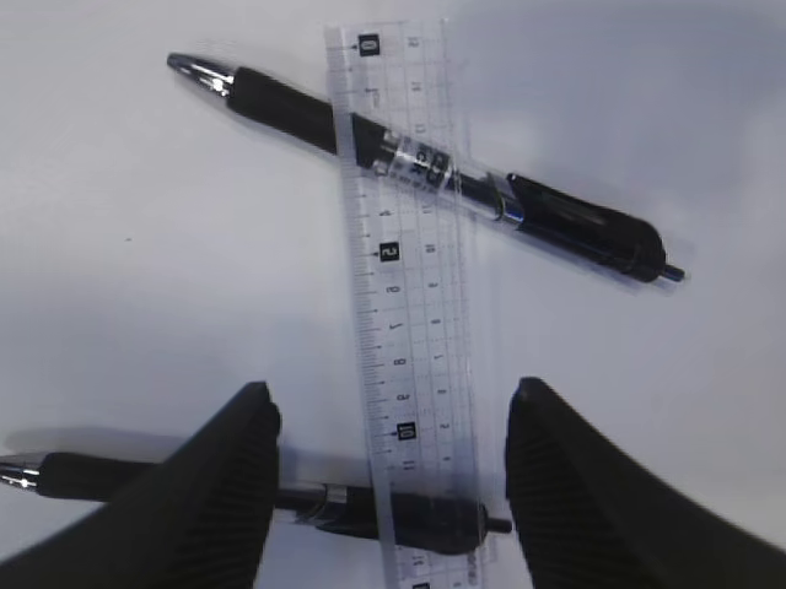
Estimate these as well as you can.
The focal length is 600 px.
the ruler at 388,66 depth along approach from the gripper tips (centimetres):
5.7
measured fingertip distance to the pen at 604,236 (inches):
3.2
